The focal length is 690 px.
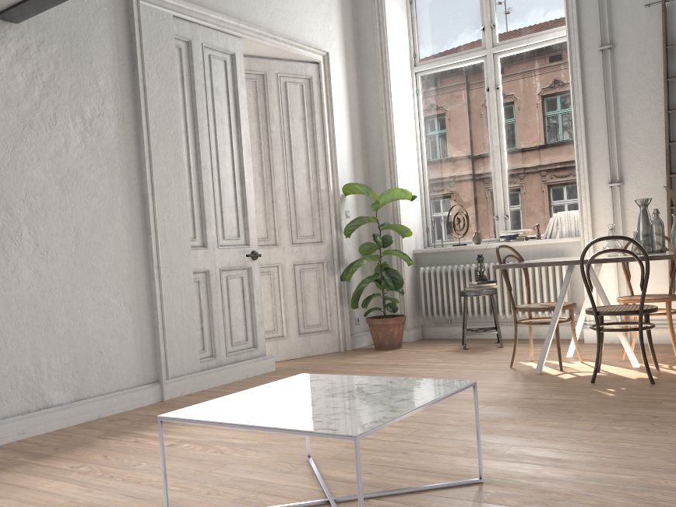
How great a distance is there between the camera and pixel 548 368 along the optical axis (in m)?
4.97

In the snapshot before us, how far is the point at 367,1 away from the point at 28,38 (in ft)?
13.0

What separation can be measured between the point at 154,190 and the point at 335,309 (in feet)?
7.91

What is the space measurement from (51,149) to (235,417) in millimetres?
2705

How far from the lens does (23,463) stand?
342 cm

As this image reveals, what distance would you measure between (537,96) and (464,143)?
2.83ft

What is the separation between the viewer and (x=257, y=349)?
226 inches

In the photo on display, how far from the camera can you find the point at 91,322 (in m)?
4.43

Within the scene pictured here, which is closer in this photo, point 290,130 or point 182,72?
point 182,72

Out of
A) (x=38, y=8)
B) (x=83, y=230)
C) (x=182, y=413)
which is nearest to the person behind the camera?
(x=182, y=413)

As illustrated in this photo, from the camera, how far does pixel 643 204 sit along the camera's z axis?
4844mm

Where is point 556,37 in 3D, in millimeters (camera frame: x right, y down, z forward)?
(2074, -2047, 6617)

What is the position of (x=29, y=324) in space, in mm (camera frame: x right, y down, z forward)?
(-1828, 421, 4082)

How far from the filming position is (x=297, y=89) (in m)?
6.62

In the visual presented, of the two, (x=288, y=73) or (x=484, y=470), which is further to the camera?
(x=288, y=73)

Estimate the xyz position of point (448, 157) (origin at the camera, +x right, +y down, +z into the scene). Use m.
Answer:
(1.17, -1.01, 7.33)

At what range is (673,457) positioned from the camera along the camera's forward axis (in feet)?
9.11

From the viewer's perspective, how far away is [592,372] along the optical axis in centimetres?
470

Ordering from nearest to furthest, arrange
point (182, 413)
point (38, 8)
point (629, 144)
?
point (182, 413) < point (38, 8) < point (629, 144)

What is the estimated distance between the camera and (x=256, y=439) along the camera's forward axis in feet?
11.7

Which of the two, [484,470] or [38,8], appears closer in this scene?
[484,470]

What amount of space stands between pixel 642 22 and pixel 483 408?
3.75 metres

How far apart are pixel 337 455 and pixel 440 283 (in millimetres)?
4045
